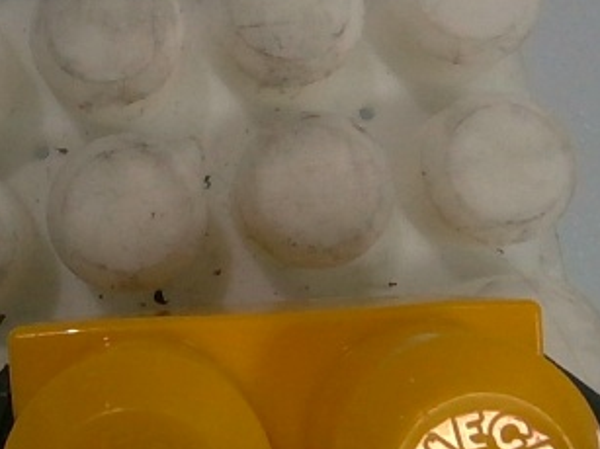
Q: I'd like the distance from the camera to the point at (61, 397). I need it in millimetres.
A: The camera is 70 millimetres from the point at (61, 397).
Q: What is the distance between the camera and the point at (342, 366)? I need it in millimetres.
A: Maybe 83 millimetres.
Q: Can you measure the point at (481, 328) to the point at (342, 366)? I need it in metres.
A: About 0.017 metres apart.
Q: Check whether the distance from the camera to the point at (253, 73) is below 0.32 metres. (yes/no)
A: yes
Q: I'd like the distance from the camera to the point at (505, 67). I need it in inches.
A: The point at (505, 67) sits about 5.5 inches away.
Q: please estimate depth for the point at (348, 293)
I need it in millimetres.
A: About 129 millimetres.
